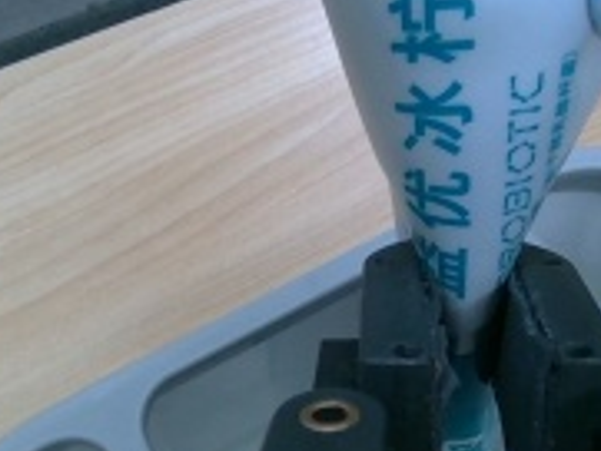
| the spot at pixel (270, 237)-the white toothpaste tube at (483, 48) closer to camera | the white toothpaste tube at (483, 48) |
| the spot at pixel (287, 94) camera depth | 13 inches |
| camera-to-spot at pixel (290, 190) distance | 11 inches |
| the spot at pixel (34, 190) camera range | 12 inches |
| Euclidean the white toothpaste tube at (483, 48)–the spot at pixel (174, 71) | 11 inches |
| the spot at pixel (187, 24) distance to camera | 14 inches |
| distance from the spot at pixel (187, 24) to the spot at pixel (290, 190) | 4 inches |
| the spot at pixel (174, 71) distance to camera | 13 inches |
